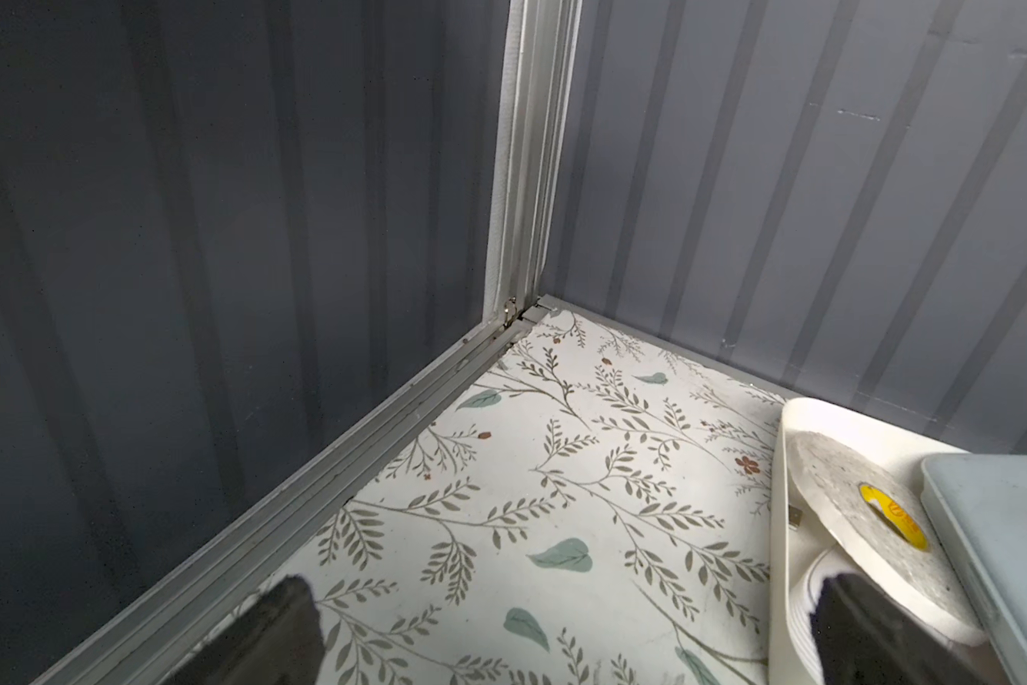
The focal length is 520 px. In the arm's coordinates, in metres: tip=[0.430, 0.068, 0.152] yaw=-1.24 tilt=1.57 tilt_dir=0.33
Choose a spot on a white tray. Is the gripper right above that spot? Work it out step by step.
White tray: pixel (781, 486)
Going straight down, the gripper lands: below the picture
Error right in the picture ≈ 0.131 m
Error up in the picture ≈ 0.143 m
Picture right, in the arm's axes = (cos(yaw), sin(yaw)) = (cos(-1.24), sin(-1.24)) = (0.325, -0.946)
Picture up, in the arm's axes = (-sin(yaw), cos(yaw)) = (0.946, 0.325)
Move = error right × picture right + error up × picture up = 0.131 × (0.325, -0.946) + 0.143 × (0.946, 0.325) = (0.178, -0.077) m
Target = tip + move = (0.430, 0.068) + (0.178, -0.077) = (0.608, -0.009) m
Length of the move = √(0.178² + (-0.077)²) = 0.194 m
Lined up (within 0.02 m)? 0.194 ≥ 0.02, so no
